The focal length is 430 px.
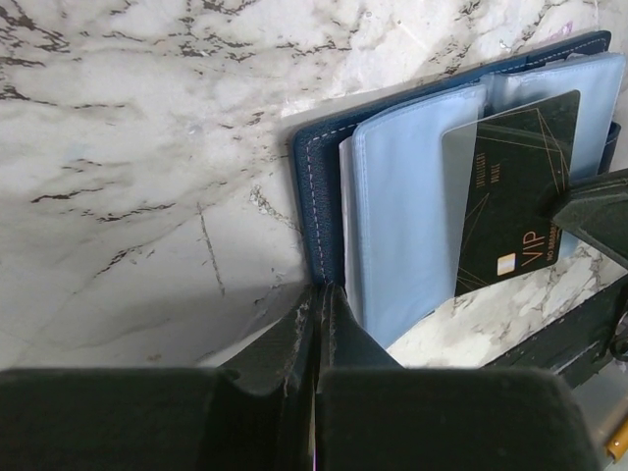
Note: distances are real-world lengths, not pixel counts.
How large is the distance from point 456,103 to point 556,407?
12.6cm

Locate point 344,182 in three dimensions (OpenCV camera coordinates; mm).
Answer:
(10, -16, 129)

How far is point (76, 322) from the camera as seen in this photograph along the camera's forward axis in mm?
112

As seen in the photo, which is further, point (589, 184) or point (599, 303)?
point (599, 303)

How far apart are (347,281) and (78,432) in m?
0.12

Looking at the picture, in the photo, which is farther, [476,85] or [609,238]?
[609,238]

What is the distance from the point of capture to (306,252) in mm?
143

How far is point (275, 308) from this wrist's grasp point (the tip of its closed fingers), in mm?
17

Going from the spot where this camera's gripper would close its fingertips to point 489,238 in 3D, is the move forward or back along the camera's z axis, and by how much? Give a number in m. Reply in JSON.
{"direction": "forward", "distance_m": 0.024}

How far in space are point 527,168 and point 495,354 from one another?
15.3 cm

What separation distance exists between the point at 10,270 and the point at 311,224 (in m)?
0.08

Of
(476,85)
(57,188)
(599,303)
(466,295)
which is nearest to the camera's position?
(57,188)

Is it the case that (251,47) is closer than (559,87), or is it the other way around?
(251,47)

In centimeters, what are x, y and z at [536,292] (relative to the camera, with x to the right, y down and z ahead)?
(14.2, 3.7, 26.0)

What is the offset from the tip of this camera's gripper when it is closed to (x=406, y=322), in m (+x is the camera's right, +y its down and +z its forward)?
(0.035, 0.015, 0.023)

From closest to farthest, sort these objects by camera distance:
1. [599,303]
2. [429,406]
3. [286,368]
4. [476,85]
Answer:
1. [429,406]
2. [286,368]
3. [476,85]
4. [599,303]

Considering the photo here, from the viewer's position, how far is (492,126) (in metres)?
0.14

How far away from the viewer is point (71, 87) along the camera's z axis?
0.09m

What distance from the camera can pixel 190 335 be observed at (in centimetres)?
13.2

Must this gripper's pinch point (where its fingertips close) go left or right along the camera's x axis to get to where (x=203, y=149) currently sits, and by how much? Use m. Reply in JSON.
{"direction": "left", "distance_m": 0.031}

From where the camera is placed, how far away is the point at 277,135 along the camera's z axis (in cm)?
11.9

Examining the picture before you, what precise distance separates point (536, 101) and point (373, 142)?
72 millimetres

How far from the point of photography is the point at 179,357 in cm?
13.4

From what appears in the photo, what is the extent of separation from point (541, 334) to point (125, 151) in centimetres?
30.1

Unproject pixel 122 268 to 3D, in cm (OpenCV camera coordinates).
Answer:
(-4.9, 0.8, 11.2)

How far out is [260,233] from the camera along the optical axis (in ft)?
0.43

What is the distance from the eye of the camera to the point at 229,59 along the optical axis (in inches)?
4.10
